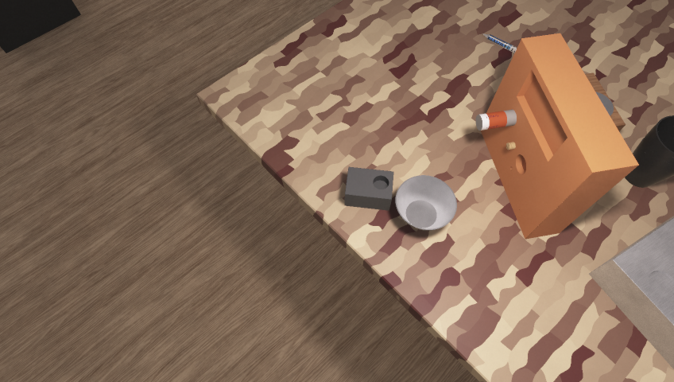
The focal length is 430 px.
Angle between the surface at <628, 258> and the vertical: 90 deg
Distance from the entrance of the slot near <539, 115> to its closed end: 10 mm
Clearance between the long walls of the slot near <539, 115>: 51 mm
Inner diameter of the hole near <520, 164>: 28 mm
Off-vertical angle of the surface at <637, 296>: 0 deg
